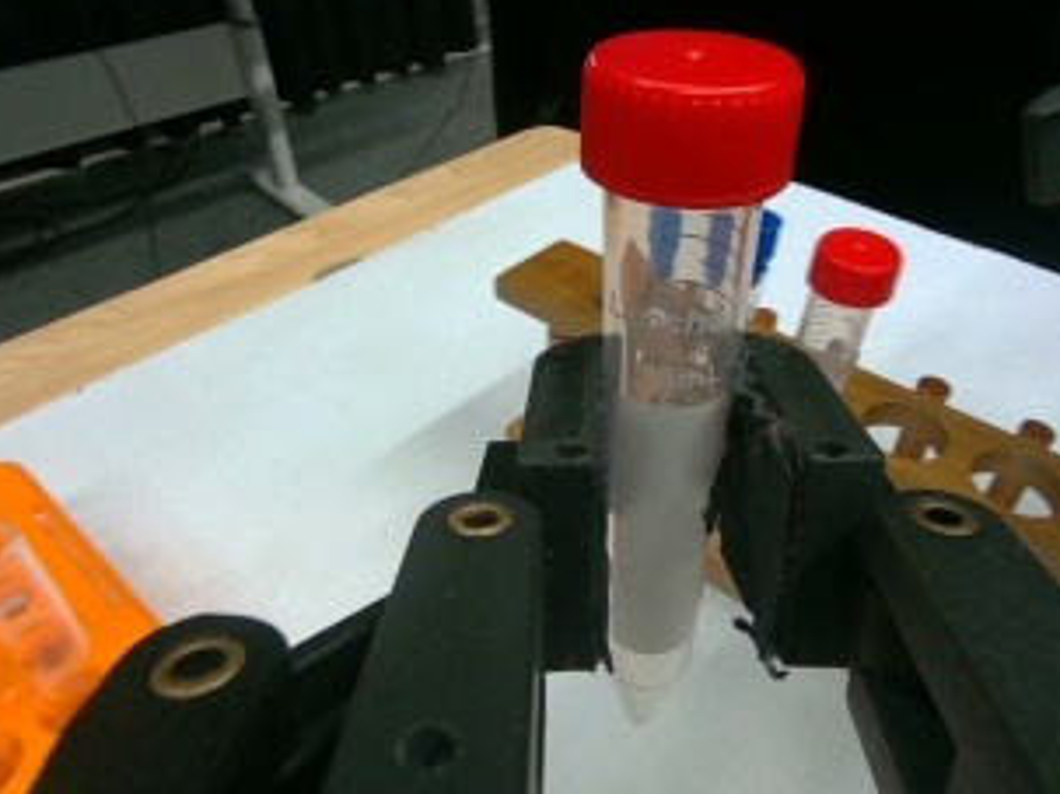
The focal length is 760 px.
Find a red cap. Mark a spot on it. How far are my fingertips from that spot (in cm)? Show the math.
Where the fingertips would meet: pixel (659, 426), depth ~ 11.4 cm
Red cap: pixel (694, 92), depth ~ 6.4 cm
Ahead = object depth - fingertip depth = 6.4 - 11.4 = -5.0 cm
Right of the fingertips ~ -0.1 cm
Down from the fingertips ~ -3.1 cm
Total distance = sqrt(ahead**2 + right**2 + down**2) = sqrt((-5.0)**2 + (-0.1)**2 + (-3.1)**2) = 5.9 cm
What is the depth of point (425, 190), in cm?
53.2
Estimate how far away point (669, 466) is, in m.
0.090
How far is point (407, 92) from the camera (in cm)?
231.9
